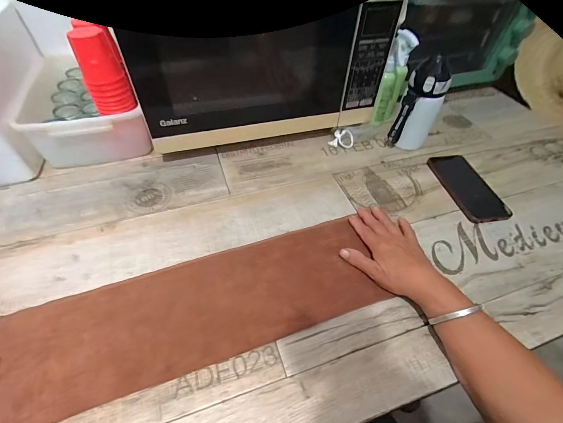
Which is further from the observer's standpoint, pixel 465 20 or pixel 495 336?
pixel 465 20

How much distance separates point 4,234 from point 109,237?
0.16m

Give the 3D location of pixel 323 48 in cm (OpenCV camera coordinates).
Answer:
(9.4, -37.1, 66.5)

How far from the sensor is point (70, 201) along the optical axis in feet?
1.63

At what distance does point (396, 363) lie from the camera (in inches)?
13.48

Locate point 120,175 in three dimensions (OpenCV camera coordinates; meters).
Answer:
(-0.300, -0.066, 0.543)

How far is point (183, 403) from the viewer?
0.32 metres

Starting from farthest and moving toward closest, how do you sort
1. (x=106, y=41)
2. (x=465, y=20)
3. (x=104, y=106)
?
(x=465, y=20), (x=104, y=106), (x=106, y=41)

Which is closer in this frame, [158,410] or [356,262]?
[158,410]

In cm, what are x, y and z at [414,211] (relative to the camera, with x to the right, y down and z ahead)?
(23.1, 0.0, 50.9)

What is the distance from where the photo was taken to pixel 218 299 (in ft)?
1.23

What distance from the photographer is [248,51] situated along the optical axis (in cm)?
75.4

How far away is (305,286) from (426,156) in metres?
0.39

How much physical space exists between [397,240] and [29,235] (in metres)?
0.56

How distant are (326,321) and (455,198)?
0.34 metres

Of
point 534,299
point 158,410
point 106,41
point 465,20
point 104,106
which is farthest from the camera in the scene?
point 465,20

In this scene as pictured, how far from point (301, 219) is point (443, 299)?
22.9 cm

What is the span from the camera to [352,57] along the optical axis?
51.2cm

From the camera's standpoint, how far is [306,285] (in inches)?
15.49

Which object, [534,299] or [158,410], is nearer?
[158,410]

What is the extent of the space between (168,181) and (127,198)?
7.3cm

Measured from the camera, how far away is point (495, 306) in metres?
0.40

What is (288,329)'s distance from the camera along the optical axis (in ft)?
1.18
